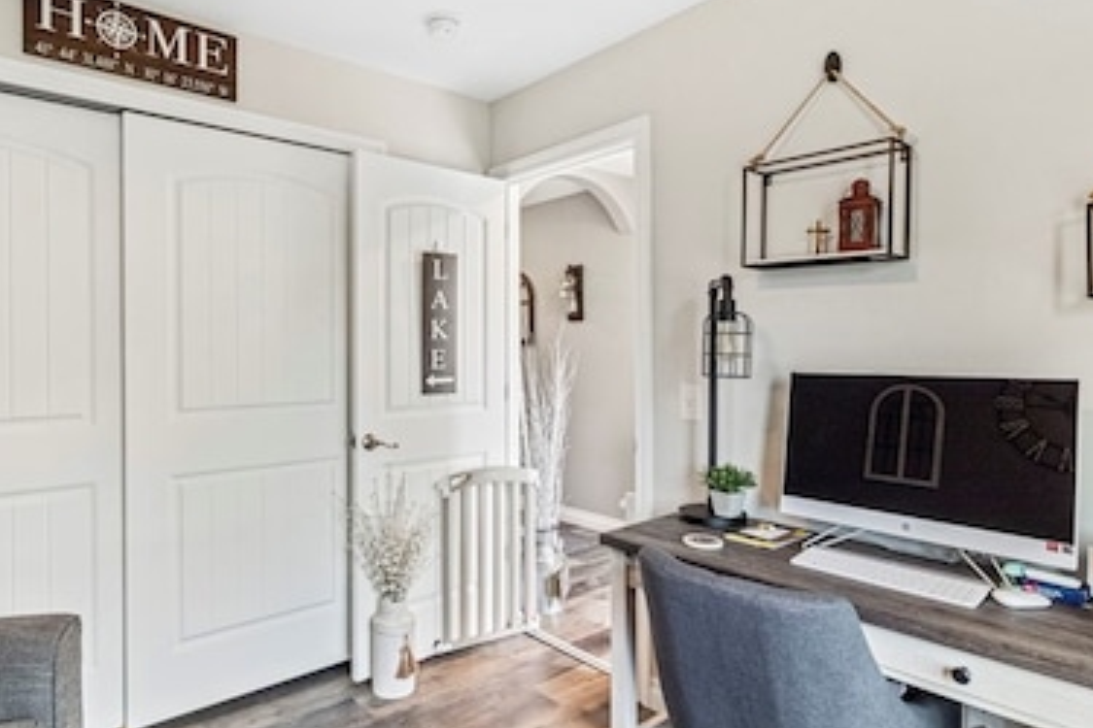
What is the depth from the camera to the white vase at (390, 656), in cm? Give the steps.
Edges: (393, 601), (393, 701)
Physical size across the view: about 36.0 cm
Apparent size = 701 - 601 = 100 px
Focal length: about 690 px
Distance = focal length * physical size / apparent size = 690 * 36.0 / 100 = 248.4 cm
